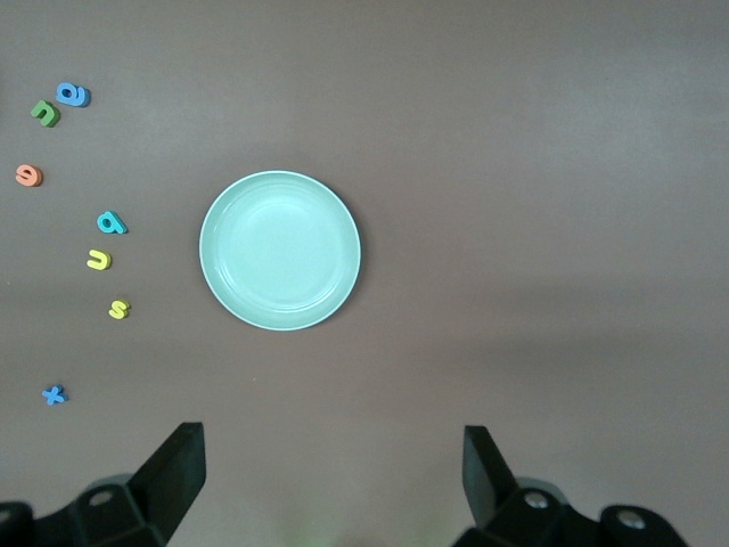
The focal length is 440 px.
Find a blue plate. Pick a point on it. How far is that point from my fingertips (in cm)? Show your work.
Where the fingertips would meet: at (338, 435), depth ≈ 16.4 cm
Blue plate: at (279, 238), depth ≈ 55.9 cm
Forward = object depth - fingertip depth = 55.9 - 16.4 = 39.5 cm
Right of the fingertips ≈ -10.0 cm
Down from the fingertips ≈ -10.6 cm
Straight-line distance = √(forward² + right² + down²) = √(39.5² + (-10.0)² + (-10.6)²) = 42.1 cm
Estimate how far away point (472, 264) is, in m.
0.568
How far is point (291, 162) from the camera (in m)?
0.545
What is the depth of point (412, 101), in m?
0.530
